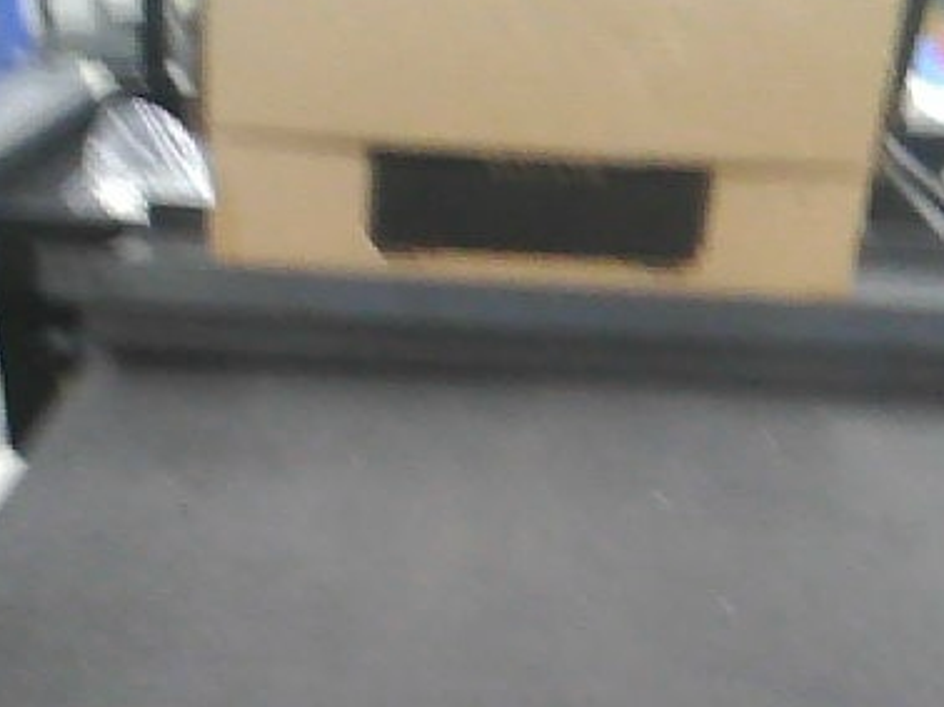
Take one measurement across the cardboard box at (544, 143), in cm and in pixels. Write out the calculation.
Actual size ≈ 45.9 cm
Edges: (213, 143), (875, 143)
Apparent size = 875 − 213 = 662 px
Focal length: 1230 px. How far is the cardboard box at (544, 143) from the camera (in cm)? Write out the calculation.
Depth = focal length × actual size / apparent size = 1230 × 45.9 / 662 = 85.3 cm
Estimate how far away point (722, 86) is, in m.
0.834
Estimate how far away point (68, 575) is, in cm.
66.6
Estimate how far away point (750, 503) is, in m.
0.764
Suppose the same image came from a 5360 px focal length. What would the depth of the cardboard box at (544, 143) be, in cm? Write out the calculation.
Depth = focal length × actual size / apparent size = 5360 × 45.9 / 662 = 371.6 cm
